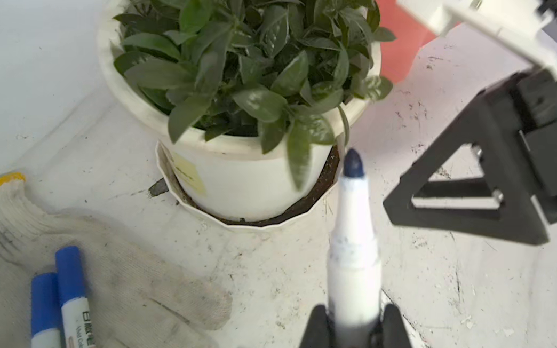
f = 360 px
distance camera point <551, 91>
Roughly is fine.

approx. 5 in

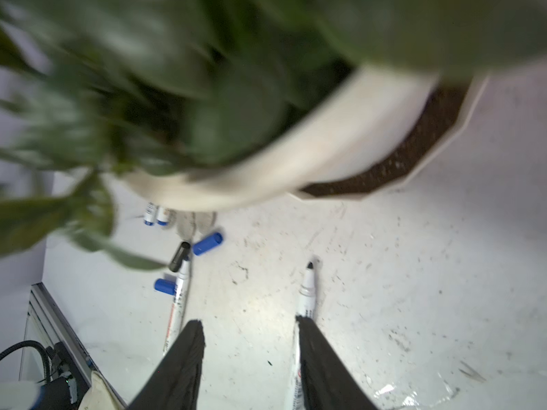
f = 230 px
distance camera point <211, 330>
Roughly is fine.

approx. 10 in

